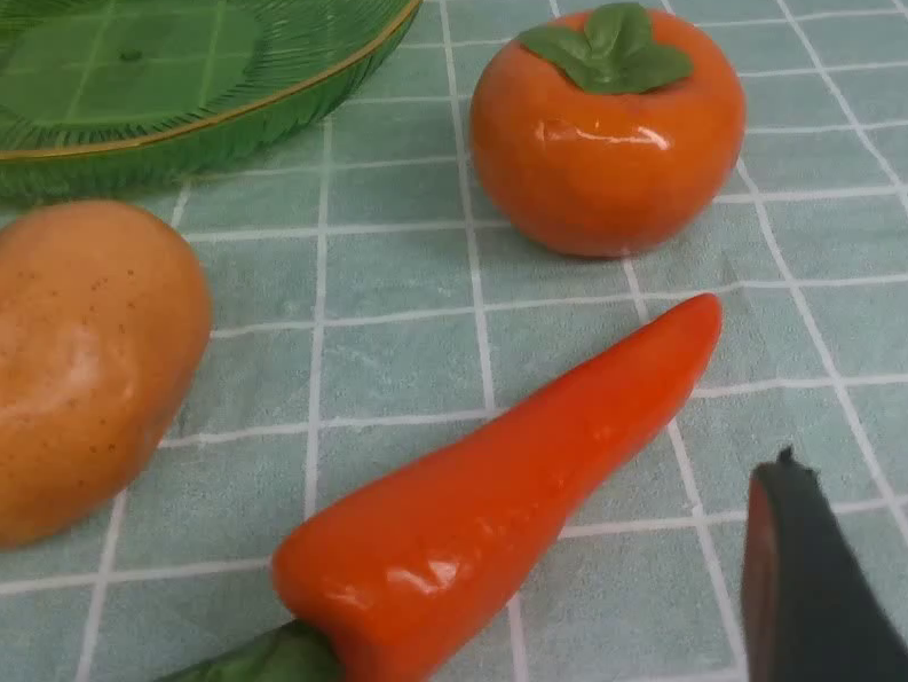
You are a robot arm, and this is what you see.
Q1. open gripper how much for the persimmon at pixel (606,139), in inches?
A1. Roughly 3 inches.

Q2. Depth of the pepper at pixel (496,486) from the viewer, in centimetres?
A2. Estimated at 23 centimetres.

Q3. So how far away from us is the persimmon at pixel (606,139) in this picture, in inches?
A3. Close to 11 inches.

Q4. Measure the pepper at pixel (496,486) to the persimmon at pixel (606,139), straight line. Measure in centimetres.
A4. It comes to 11 centimetres.

